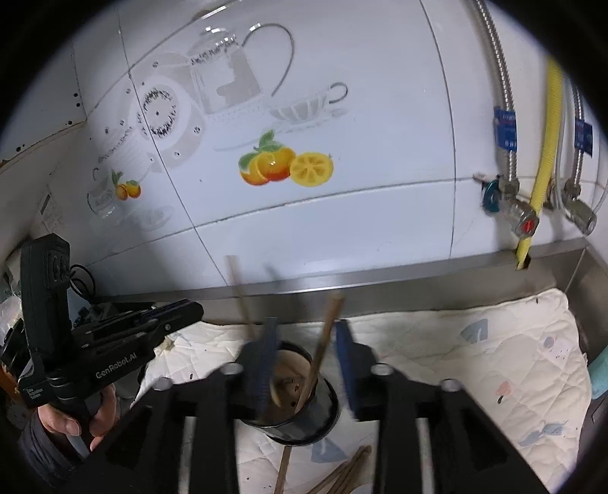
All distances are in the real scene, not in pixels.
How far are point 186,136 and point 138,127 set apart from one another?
0.268ft

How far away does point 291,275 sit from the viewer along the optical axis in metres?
0.32

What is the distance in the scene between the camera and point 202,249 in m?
0.32

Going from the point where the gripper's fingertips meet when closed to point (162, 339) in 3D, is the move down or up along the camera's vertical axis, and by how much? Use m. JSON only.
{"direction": "down", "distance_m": 0.023}

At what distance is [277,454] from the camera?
0.742 ft

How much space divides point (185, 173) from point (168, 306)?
6.30 inches

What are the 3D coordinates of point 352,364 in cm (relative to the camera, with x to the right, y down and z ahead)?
(1.9, 4.2, 8.7)

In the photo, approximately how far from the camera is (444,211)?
229 mm

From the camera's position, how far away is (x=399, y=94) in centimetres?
16.1

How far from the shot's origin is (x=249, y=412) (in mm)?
67

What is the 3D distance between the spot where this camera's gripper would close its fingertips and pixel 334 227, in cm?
16.0

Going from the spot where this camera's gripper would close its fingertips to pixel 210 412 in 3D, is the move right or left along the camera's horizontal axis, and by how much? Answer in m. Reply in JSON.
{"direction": "left", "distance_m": 0.031}

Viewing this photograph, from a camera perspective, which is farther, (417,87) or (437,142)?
(437,142)

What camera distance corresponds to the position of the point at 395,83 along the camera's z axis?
15.5 centimetres

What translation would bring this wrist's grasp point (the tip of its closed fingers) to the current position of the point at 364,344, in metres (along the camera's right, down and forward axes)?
(0.085, 0.081, 0.186)

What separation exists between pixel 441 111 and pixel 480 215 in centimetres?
13.3

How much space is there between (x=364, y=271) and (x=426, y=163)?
0.507 feet

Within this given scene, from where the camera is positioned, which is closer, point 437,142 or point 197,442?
point 197,442

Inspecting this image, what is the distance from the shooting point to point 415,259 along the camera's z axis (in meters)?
0.28

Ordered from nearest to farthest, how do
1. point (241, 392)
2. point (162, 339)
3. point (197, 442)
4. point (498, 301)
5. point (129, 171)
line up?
point (197, 442) < point (241, 392) < point (162, 339) < point (129, 171) < point (498, 301)

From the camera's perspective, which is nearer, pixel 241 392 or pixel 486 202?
pixel 241 392

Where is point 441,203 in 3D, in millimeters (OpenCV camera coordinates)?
(153, -66, 224)

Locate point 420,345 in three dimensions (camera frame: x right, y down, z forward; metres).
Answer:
(0.160, 0.115, 0.281)

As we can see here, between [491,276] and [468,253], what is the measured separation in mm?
49

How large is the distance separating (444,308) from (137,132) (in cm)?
48.2

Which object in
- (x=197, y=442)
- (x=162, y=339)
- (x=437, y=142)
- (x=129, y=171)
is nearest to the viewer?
(x=197, y=442)

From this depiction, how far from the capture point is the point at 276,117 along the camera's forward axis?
19.4 cm
